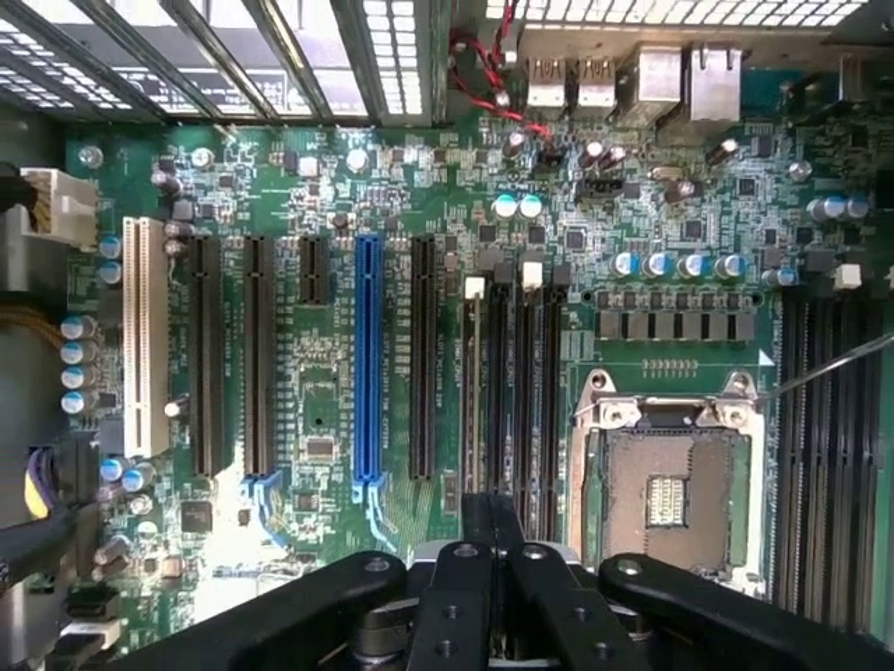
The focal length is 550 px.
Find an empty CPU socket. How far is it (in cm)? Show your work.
Position in the image: (671, 482)
Edge pixels: (605, 498), (728, 500)
Size in pixels = sqrt((728 - 605)^2 + (500 - 498)^2) = 123 px
Real size ≈ 4.9 cm
Depth = focal length * real size / size in pixels = 550 * 4.9 / 123 = 21.9 cm
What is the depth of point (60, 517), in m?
0.162
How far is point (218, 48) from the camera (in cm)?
15.1
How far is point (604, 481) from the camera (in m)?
0.213
